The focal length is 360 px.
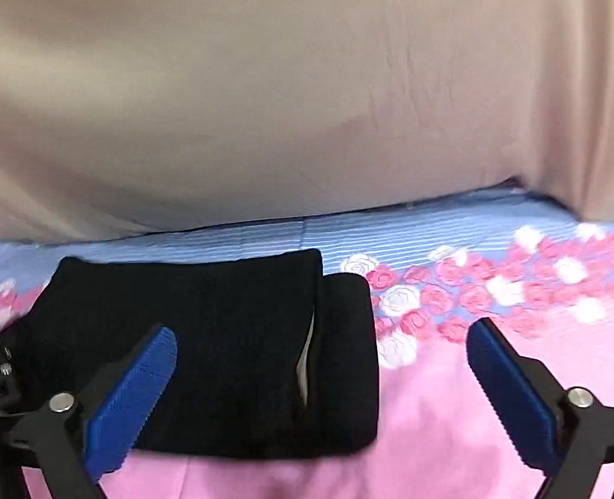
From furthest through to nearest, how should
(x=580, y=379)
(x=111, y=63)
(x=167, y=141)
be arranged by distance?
(x=167, y=141)
(x=111, y=63)
(x=580, y=379)

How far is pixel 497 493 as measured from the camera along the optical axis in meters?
0.193

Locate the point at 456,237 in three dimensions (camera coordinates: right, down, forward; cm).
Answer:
(18.6, -1.3, 43.1)

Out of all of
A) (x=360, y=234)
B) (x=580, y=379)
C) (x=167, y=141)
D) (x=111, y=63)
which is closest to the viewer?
(x=580, y=379)

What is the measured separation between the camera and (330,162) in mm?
397

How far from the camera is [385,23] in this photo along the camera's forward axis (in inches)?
11.25

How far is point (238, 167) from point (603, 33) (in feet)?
1.500

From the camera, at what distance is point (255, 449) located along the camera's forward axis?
253 millimetres

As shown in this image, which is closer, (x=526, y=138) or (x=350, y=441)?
(x=350, y=441)

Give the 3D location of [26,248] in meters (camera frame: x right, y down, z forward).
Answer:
(-0.549, 0.011, 0.566)

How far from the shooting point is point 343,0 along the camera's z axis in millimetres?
271

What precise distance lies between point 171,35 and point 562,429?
375mm

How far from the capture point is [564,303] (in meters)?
0.321

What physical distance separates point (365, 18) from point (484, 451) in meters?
0.378

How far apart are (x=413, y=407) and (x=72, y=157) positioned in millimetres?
452

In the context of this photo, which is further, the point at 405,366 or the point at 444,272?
the point at 444,272

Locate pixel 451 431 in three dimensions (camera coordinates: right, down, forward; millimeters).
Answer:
(110, 145, 246)

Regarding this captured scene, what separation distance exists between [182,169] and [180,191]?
1.54 inches

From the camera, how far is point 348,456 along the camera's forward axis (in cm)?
24.5

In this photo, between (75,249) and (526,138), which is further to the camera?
(75,249)

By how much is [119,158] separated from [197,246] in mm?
170

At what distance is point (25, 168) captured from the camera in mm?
395

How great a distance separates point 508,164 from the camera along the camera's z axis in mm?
408
